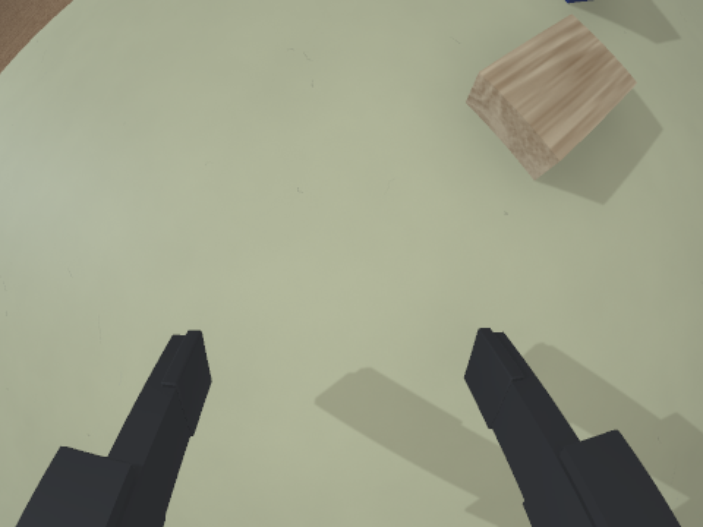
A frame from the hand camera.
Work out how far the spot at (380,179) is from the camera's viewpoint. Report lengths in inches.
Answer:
5.6 inches, roughly.
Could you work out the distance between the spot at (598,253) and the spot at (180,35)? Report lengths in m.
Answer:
Estimated: 0.247 meters.
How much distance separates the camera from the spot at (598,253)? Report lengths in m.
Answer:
The camera is 0.134 meters from the spot at (598,253).
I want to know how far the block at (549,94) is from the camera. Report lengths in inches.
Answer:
Somewhere near 4.6 inches.
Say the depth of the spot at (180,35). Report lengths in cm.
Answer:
About 15.6 centimeters.
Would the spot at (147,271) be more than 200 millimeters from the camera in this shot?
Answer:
no
